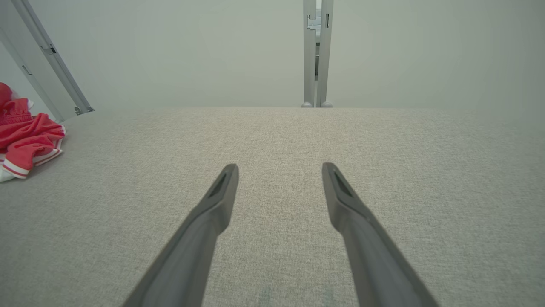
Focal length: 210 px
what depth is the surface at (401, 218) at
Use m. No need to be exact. 0.21 meters
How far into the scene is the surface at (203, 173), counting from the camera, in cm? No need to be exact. 28 centimeters
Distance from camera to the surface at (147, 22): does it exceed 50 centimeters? Yes
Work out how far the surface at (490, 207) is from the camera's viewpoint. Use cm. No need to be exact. 21 centimeters
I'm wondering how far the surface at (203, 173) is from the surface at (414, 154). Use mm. 282 millimeters
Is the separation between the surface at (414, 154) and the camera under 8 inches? No
